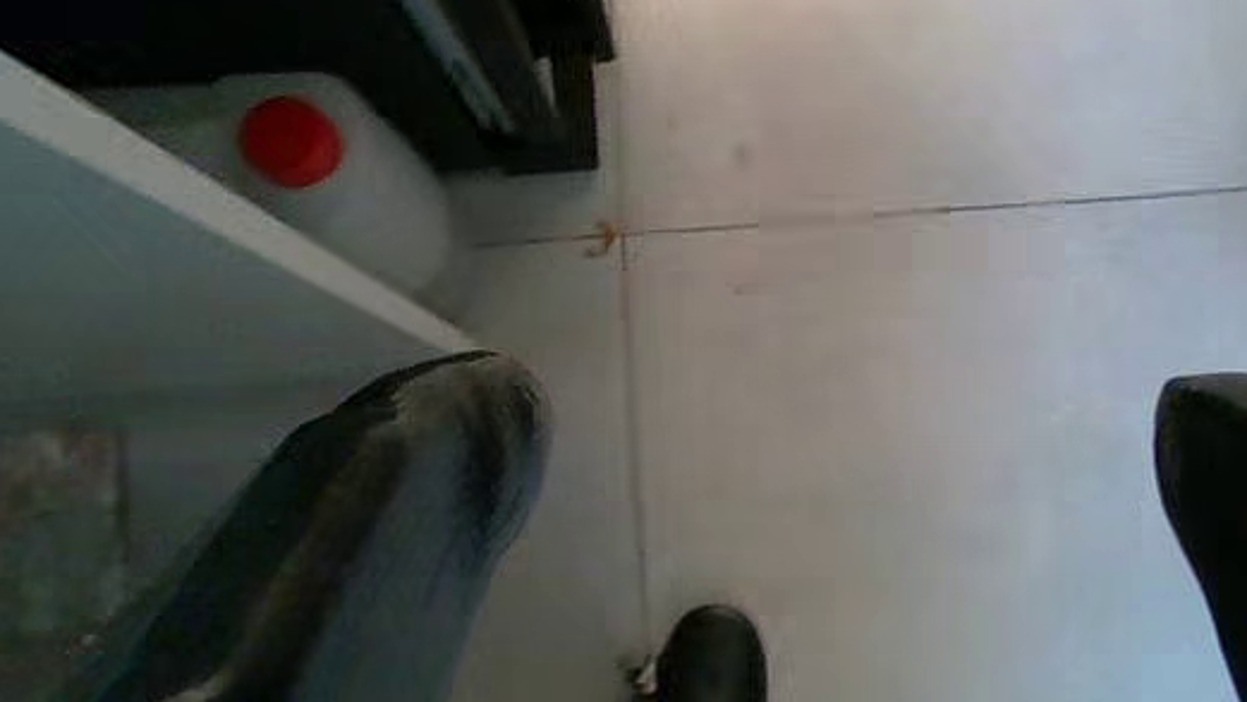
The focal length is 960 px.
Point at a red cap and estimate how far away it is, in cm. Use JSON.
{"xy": [317, 164], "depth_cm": 45.7}
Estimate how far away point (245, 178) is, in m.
0.448
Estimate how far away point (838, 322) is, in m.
0.671
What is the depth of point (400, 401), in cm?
7.8
